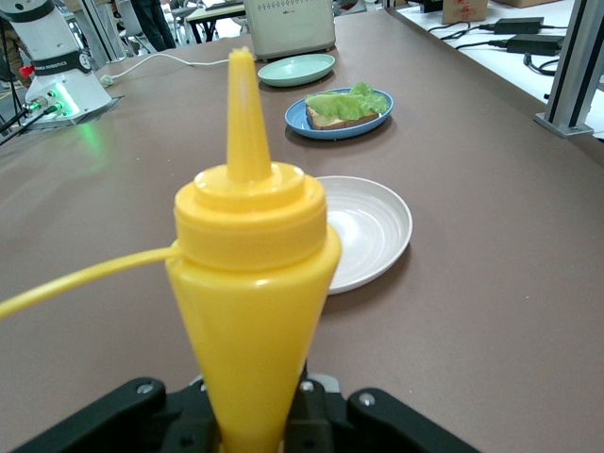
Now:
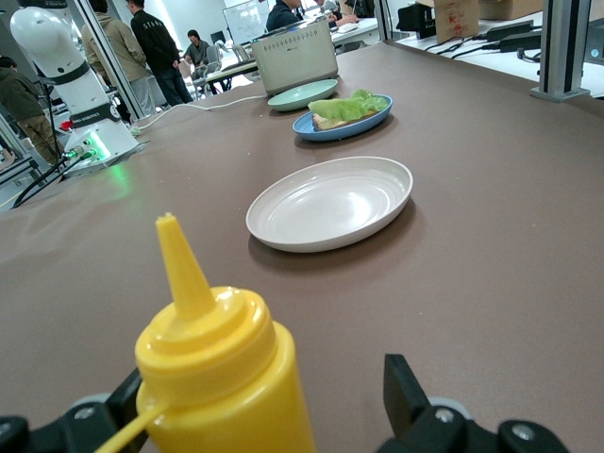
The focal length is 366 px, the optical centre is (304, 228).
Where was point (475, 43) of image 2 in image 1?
[481, 33]
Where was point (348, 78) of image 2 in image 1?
[346, 52]
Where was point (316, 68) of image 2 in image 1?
[312, 36]
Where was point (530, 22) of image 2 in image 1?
[541, 19]
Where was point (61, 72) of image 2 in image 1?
[20, 9]
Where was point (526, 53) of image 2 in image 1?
[532, 60]
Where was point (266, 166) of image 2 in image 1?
hidden
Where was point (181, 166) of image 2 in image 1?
[160, 141]
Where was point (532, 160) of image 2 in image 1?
[531, 210]
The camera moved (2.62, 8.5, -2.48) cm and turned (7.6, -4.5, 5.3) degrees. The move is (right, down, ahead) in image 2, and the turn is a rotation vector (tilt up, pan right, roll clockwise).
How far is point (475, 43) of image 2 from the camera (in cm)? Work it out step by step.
Match in image 1: (481, 33)
Lens distortion: small
With the camera's turn undone = (481, 33) rotated by (-7.6, 4.5, -5.3) degrees = (489, 69)
Shift in y = 69 - 43 = 26 px
Pixels from centre = 69 - 228 = -159 px
Depth = (focal length * move down - pixels from centre * move ahead) / shift = (366 * 8.5 - (-159) * (-2.48)) / 26 = (3111 - 394.32) / 26 = 2716.68 / 26 = 104.5 cm
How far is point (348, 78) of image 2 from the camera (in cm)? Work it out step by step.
Match in image 1: (346, 52)
Lens distortion: small
With the camera's turn undone = (346, 52) rotated by (-7.6, 4.5, -5.3) degrees = (359, 103)
Shift in y = 103 - 78 = 25 px
Pixels from centre = 103 - 228 = -125 px
Depth = (focal length * move down - pixels from centre * move ahead) / shift = (366 * 8.5 - (-125) * (-2.48)) / 25 = (3111 - 310) / 25 = 2801 / 25 = 112.0 cm
